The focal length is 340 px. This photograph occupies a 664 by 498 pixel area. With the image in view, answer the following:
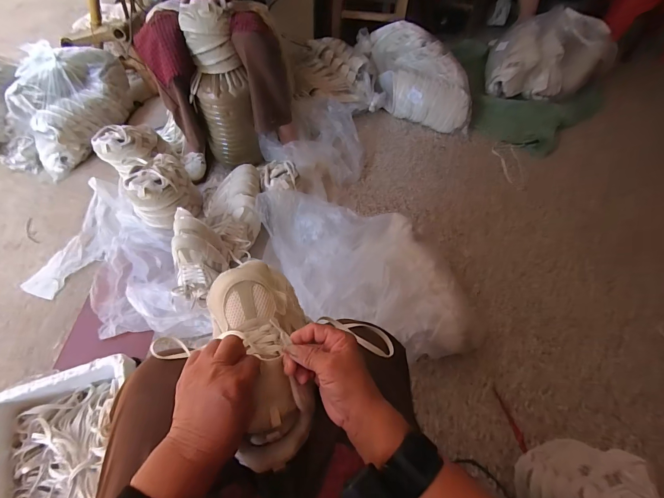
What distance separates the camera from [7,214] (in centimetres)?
110.8

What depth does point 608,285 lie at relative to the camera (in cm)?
100.0

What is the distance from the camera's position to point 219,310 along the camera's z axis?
423 mm

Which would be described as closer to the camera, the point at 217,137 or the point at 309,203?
the point at 309,203

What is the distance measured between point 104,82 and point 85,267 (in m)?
0.73

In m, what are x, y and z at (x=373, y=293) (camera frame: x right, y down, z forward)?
(0.099, 0.107, 0.810)

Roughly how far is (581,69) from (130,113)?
1.95 m

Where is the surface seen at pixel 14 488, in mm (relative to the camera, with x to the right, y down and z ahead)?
(-579, 437, 617)

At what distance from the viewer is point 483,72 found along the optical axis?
1598 millimetres

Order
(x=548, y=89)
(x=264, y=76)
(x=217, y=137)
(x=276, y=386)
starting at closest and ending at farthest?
1. (x=276, y=386)
2. (x=264, y=76)
3. (x=217, y=137)
4. (x=548, y=89)

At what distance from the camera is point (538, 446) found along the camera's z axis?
74.1 centimetres

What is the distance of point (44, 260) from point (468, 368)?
4.124 ft

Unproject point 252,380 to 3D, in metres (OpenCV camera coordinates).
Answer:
(-0.083, 0.137, 0.353)

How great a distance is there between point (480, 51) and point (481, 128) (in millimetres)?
689

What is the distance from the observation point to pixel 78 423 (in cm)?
65.8

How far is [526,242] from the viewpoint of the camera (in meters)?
1.08

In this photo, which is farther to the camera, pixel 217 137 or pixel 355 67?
pixel 355 67

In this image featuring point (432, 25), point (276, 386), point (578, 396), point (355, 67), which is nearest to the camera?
point (276, 386)

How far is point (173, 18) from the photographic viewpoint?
85.6cm

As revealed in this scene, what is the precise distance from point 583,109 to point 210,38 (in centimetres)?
149.5

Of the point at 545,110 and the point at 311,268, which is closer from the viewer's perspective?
the point at 311,268

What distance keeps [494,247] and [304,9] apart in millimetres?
1171

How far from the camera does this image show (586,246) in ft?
3.49
